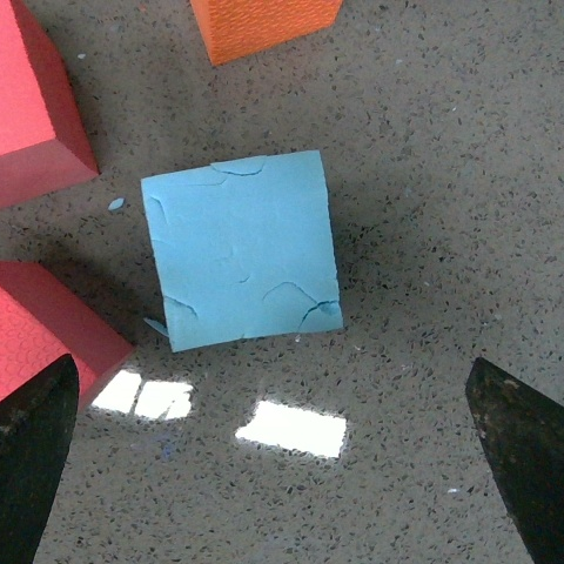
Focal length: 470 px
Please estimate how far the light-blue foam cube at <243, 249> lies from the orange foam cube at <261, 24>. About 104 millimeters, straight-line.
Give me the width of the light-blue foam cube at <243, 249>, please. Looks like 59 millimeters.
Which is nearest the camera out of the light-blue foam cube at <243, 249> and the orange foam cube at <261, 24>? The light-blue foam cube is closest.
